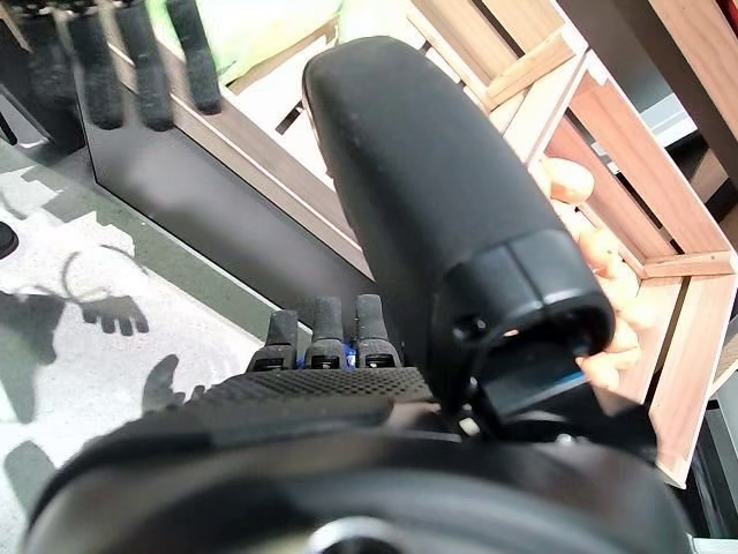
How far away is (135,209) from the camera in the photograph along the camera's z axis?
602 mm

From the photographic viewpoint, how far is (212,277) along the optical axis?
2.117 ft

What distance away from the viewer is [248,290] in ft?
2.209

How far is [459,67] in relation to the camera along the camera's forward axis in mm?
479

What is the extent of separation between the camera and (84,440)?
0.463m

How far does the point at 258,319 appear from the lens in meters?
0.664

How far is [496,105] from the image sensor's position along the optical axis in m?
0.497

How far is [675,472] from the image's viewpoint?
1.426ft

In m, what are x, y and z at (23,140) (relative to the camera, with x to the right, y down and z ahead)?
(-0.536, -0.205, 0.546)

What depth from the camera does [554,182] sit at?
0.489 metres
